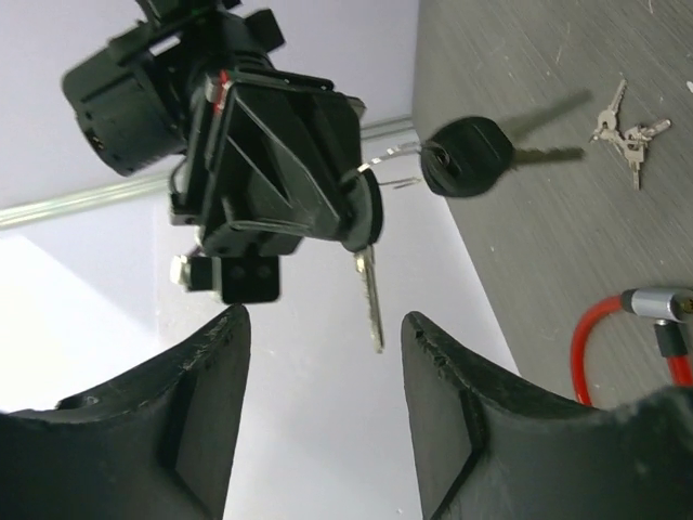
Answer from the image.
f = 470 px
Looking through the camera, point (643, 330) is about 16.0 in away.
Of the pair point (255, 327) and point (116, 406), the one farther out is point (255, 327).
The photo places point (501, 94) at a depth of 22.1 in.
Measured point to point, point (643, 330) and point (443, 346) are 15.1 in apart.
